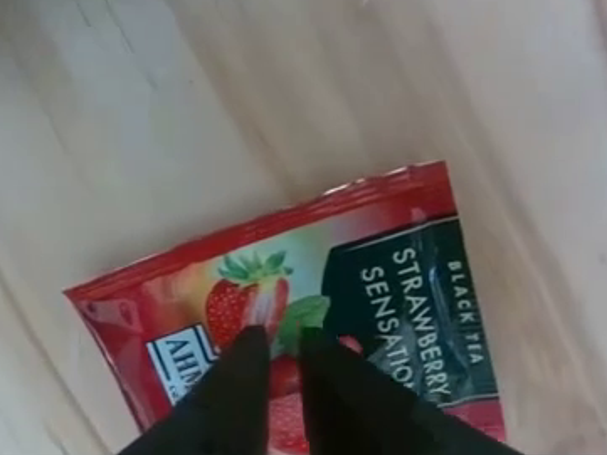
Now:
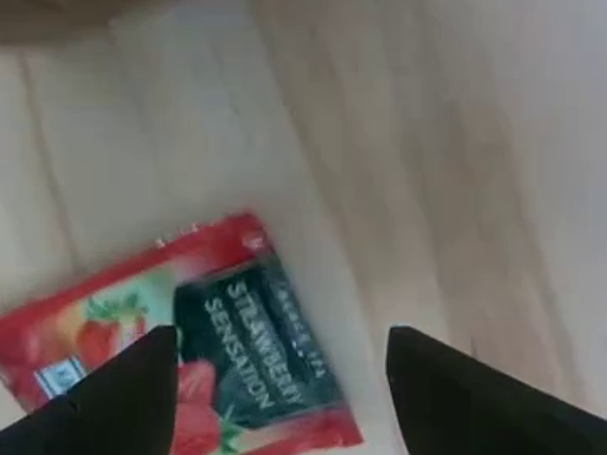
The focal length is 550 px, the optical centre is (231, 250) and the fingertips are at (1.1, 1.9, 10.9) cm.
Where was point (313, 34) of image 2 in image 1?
out of view
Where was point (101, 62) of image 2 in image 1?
out of view
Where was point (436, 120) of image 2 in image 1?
[354, 25]
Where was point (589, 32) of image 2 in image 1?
out of view
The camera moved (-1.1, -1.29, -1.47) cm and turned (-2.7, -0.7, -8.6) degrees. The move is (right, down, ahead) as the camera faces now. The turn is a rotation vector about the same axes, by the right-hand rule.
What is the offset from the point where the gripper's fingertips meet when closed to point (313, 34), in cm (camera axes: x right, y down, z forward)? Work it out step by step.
In image 1: out of view, so can't triangulate
Depth by eye ≈ 10.4 cm
Right of the camera = (x - centre x) × depth / focal length = (313 - 231) × 10.4 / 550 = 1.6 cm
Down from the camera = (y - centre y) × depth / focal length = (34 - 250) × 10.4 / 550 = -4.1 cm
From the fingertips = (right, down, depth) - fingertips = (1.6, -4.1, 10.4) - (1.1, 1.9, 10.9) = (0.5, -6.0, -0.5) cm
Between the fingers? no
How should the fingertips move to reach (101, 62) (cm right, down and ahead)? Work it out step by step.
In image 1: out of view, so can't triangulate
Depth by eye ≈ 10.7 cm
Right of the camera = (x - centre x) × depth / focal length = (101 - 231) × 10.7 / 550 = -2.5 cm
Down from the camera = (y - centre y) × depth / focal length = (62 - 250) × 10.7 / 550 = -3.7 cm
From the fingertips = (right, down, depth) - fingertips = (-2.5, -3.7, 10.7) - (1.1, 1.9, 10.9) = (-3.6, -5.6, -0.2) cm
Between the fingers? no
